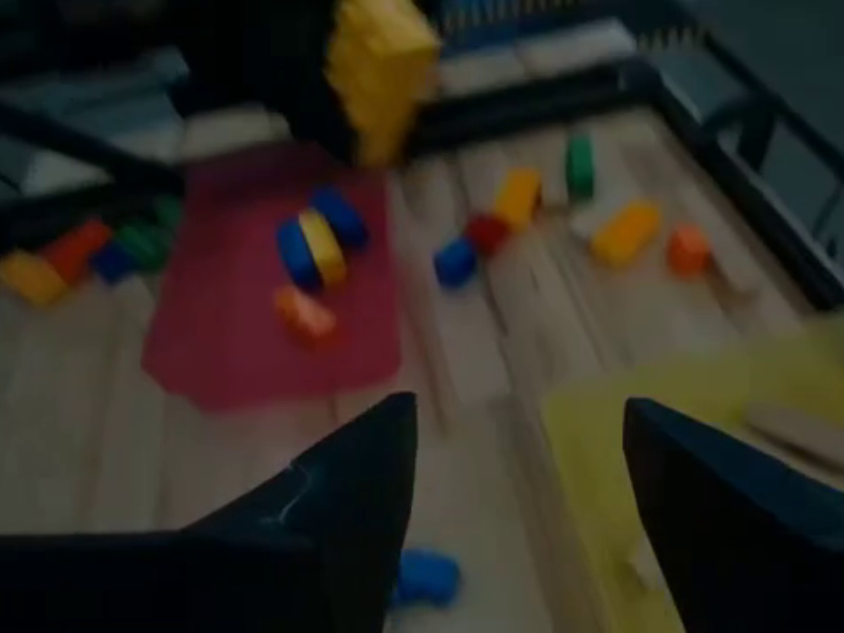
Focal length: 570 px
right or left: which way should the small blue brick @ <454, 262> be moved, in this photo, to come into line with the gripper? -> right
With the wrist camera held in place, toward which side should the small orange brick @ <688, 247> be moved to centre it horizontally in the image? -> left
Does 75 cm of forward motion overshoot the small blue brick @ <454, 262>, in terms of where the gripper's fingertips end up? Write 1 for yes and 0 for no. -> 1
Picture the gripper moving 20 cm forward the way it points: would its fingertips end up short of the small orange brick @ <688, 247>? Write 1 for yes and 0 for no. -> 1
